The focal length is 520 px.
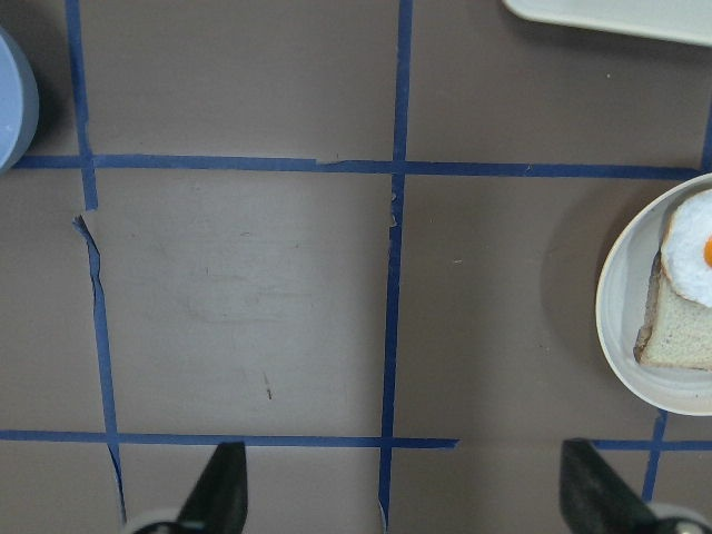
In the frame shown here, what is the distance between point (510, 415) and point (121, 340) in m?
0.34

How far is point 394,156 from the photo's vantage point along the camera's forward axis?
399 millimetres

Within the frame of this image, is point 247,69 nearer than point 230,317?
Yes

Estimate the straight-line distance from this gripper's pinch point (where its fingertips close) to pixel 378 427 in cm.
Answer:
30.3

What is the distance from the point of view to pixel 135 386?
1.446 ft

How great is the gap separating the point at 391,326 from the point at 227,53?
0.807 feet

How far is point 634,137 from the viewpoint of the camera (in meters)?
0.40

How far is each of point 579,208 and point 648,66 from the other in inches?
4.52

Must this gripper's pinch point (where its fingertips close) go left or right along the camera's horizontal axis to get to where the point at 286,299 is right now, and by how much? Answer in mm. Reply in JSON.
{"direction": "left", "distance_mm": 72}

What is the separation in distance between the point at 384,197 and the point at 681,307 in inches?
9.90

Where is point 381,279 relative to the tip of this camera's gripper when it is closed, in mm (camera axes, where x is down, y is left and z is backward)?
(-49, -6, -261)

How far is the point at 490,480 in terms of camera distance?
1.527 feet

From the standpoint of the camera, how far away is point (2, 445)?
45.3 cm

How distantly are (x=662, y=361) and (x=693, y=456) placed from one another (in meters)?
0.12

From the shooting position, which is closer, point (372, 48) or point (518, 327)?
point (372, 48)

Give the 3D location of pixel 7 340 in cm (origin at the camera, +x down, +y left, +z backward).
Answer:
(6.0, 29.4, -43.0)

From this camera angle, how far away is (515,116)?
393 mm

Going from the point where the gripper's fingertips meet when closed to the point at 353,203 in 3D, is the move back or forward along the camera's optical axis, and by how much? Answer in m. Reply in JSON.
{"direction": "forward", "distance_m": 0.246}

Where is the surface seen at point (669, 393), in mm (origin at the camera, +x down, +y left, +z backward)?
(104, -259, -430)

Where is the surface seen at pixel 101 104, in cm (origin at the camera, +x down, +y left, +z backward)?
(-12.4, 19.3, -38.7)

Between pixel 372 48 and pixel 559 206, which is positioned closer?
pixel 372 48

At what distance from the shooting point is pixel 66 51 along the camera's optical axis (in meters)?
0.38

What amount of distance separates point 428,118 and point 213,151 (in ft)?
0.55

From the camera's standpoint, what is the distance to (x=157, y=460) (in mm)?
458

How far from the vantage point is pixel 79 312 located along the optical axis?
425mm
